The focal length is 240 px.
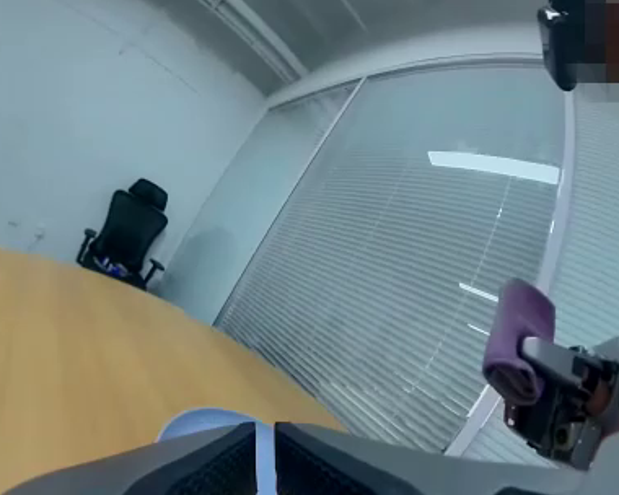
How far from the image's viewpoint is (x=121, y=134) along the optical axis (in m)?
1.710

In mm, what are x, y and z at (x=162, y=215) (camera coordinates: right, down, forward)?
(-1280, -331, 1980)

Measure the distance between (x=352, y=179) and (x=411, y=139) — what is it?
0.308m

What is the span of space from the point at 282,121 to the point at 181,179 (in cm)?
101.6

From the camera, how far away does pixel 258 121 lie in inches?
92.71

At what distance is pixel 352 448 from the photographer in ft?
0.235

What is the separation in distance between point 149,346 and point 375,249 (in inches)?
29.41

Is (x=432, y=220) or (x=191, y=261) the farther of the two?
(x=191, y=261)

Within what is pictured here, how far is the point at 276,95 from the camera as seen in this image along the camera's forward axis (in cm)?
244.9

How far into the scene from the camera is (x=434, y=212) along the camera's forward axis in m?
0.820

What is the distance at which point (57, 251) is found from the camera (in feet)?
4.755

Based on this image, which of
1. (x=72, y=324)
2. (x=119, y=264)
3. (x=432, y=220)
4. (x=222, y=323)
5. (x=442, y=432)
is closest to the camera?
(x=72, y=324)

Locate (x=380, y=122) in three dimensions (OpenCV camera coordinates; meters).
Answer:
(0.360, -0.627, 1.230)

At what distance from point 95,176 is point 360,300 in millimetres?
2223

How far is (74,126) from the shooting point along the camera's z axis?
1.445 m

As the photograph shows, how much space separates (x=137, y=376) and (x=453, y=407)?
67.5 centimetres

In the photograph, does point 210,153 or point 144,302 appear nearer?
point 144,302

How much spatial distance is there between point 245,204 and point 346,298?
105.2 cm

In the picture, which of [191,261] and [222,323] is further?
[191,261]

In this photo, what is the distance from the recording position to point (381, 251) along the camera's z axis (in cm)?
85.6

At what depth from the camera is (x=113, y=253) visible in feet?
5.484

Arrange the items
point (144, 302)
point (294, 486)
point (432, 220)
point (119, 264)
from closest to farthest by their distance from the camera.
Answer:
point (294, 486)
point (144, 302)
point (432, 220)
point (119, 264)

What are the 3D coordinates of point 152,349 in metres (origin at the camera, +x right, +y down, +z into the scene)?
(-0.281, 0.175, 0.360)
